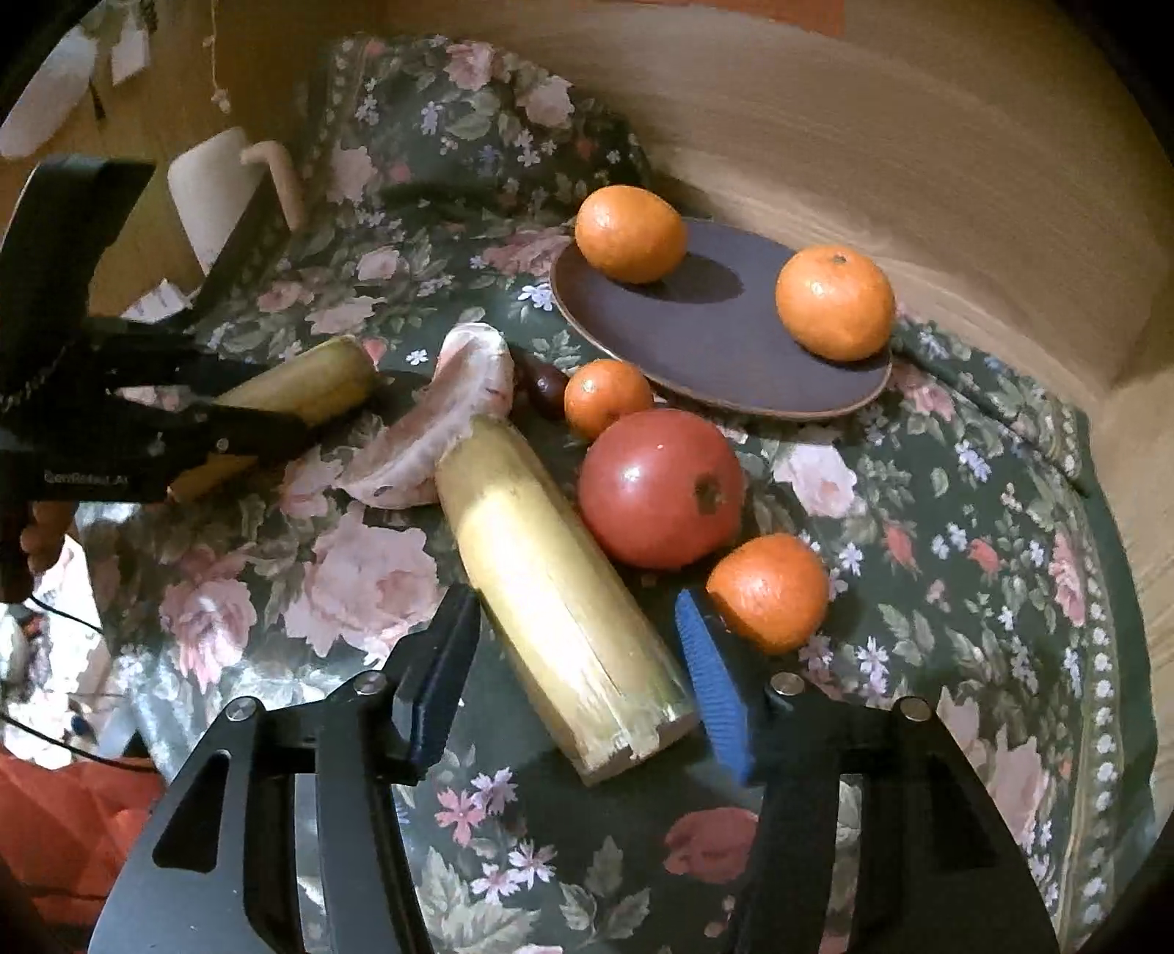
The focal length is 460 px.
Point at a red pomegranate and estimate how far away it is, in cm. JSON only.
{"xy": [662, 488], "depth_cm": 11.8}
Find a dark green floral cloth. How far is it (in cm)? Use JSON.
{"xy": [952, 508], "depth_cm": 16.3}
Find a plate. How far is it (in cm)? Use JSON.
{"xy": [706, 332], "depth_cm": 21.9}
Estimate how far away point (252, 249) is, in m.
0.271
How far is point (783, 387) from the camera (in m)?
0.191
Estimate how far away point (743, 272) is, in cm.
25.8
